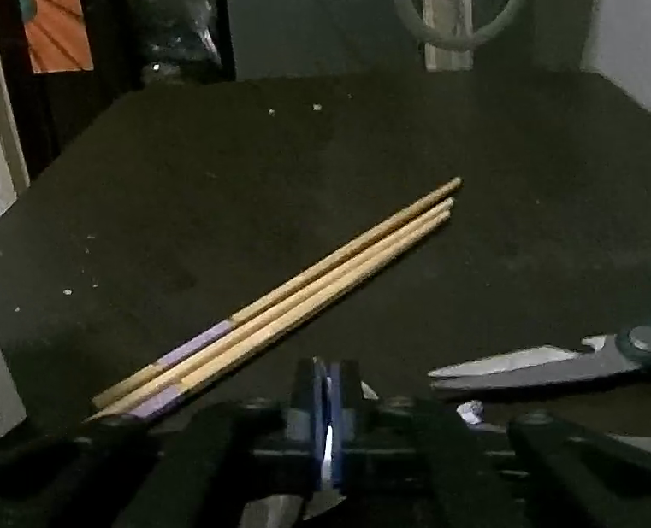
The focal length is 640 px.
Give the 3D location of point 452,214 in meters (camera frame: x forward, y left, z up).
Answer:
(0.336, -0.068, 0.026)

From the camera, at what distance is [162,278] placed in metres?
0.31

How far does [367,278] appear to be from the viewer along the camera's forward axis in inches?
11.52

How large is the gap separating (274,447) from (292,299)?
0.18 m

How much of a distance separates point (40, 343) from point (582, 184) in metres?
0.31

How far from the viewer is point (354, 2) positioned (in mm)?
1084

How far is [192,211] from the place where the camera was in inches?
14.43

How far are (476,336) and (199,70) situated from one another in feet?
5.51

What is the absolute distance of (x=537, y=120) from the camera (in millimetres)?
454

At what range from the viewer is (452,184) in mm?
359

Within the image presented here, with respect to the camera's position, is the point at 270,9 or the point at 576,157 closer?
the point at 576,157

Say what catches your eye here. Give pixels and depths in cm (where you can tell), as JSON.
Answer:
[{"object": "black table", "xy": [399, 159], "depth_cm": 40.7}, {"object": "thin metal spoon", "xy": [275, 518]}]

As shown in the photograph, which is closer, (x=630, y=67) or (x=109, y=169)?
(x=109, y=169)

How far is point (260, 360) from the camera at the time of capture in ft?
0.82

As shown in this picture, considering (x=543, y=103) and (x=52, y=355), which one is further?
(x=543, y=103)

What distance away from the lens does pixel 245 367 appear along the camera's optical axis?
246 mm

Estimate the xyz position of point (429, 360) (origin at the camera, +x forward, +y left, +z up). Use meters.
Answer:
(0.240, -0.039, -0.037)

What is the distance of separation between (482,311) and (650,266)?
9.3cm
